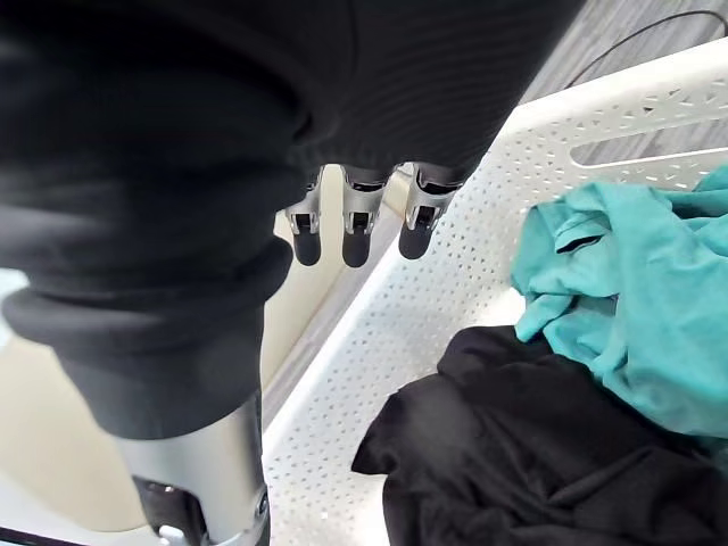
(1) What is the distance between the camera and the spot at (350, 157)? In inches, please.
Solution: 2.9 in from the camera.
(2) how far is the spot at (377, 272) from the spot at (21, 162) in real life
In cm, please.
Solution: ~22.6 cm
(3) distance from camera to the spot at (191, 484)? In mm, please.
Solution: Maybe 63 mm.
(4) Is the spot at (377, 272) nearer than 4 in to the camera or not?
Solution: No.
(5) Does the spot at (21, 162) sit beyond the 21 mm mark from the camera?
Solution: Yes.
